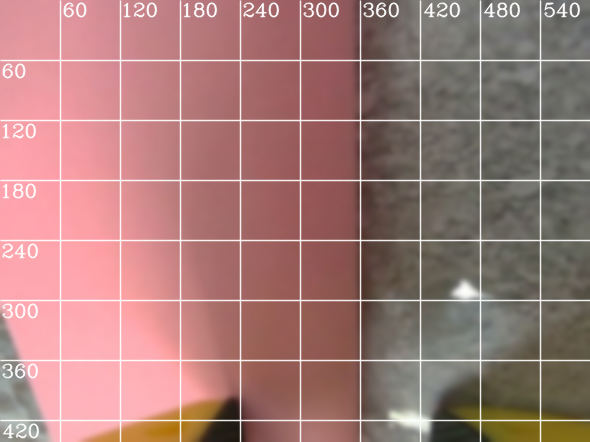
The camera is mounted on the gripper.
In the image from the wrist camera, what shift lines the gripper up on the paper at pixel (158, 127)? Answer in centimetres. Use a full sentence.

The lateral and vertical move bringing the gripper in line with the paper at pixel (158, 127) is 2.9 cm left and 4.8 cm up.

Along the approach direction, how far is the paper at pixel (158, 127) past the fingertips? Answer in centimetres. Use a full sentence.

In the pointing direction, the distance still to close between the jaws and the paper at pixel (158, 127) is 1.1 cm.

